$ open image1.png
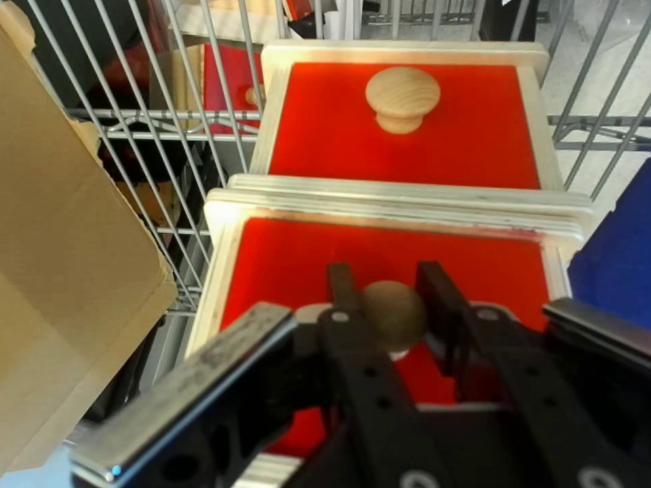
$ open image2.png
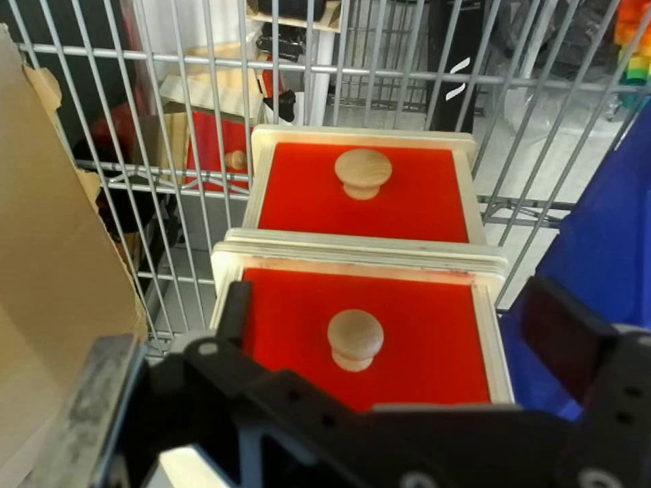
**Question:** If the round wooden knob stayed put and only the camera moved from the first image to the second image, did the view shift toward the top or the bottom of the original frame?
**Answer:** the top

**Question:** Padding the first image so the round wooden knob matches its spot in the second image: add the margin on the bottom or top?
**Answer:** top

